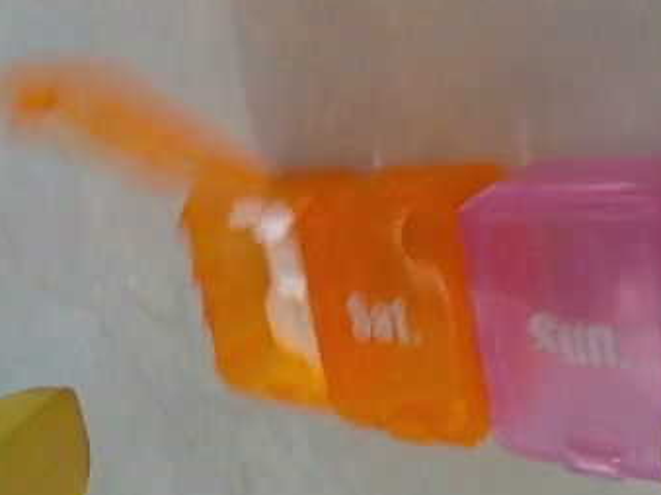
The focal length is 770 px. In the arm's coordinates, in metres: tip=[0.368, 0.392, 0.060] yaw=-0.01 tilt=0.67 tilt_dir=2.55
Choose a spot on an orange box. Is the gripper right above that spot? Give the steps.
Orange box: pixel (381, 240)
Going straight down, the gripper lands at: (456, 365)
Gap right in the image ≈ -0.013 m
Gap up in the image ≈ 0.017 m
Image right, in the arm's axes = (cos(yaw), sin(yaw)) = (cos(-0.01), sin(-0.01)) = (1.000, -0.010)
Image up, in the arm's axes = (-sin(yaw), cos(yaw)) = (0.010, 1.000)
Move = gap right × image right + gap up × image up = -0.013 × (1.000, -0.010) + 0.017 × (0.010, 1.000) = (-0.013, 0.017) m
Goal = tip + move = (0.368, 0.392) + (-0.013, 0.017) = (0.355, 0.409) m
Distance to move = √((-0.013)² + 0.017²) = 0.021 m
Lined up (within 0.02 m)? 0.021 ≥ 0.02, so no
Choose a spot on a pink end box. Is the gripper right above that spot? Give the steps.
Pink end box: pixel (576, 260)
Going straight down, the gripper lands at: (456, 365)
Gap right in the image ≈ 0.018 m
Gap up in the image ≈ 0.018 m
Image right, in the arm's axes = (cos(yaw), sin(yaw)) = (cos(-0.01), sin(-0.01)) = (1.000, -0.010)
Image up, in the arm's axes = (-sin(yaw), cos(yaw)) = (0.010, 1.000)
Move = gap right × image right + gap up × image up = 0.018 × (1.000, -0.010) + 0.018 × (0.010, 1.000) = (0.018, 0.018) m
Goal = tip + move = (0.368, 0.392) + (0.018, 0.018) = (0.386, 0.410) m
Distance to move = √(0.018² + 0.018²) = 0.025 m
Lined up (within 0.02 m)? 0.025 ≥ 0.02, so no
